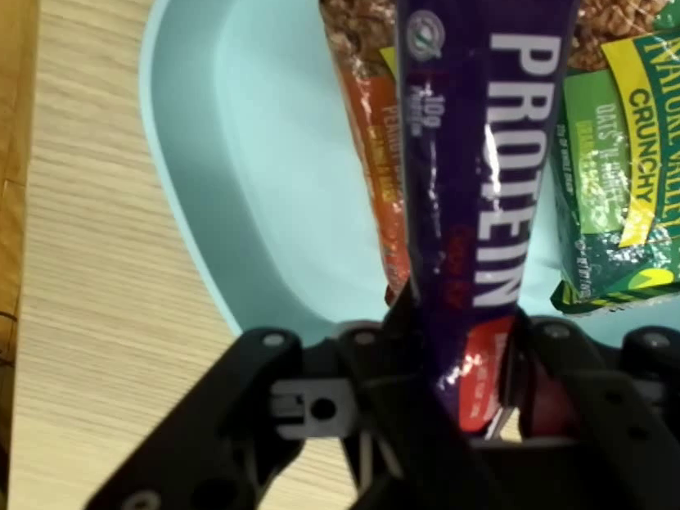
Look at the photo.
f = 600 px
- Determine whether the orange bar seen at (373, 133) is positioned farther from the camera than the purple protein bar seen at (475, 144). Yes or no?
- yes
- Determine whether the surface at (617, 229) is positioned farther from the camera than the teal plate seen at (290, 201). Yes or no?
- no
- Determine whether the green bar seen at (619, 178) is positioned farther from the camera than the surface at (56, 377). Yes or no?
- no
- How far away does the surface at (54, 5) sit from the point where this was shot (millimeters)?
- Looks like 192 mm.
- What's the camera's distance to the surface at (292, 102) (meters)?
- It's 0.205 m away.
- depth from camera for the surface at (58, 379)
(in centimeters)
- 27.5 cm or so.
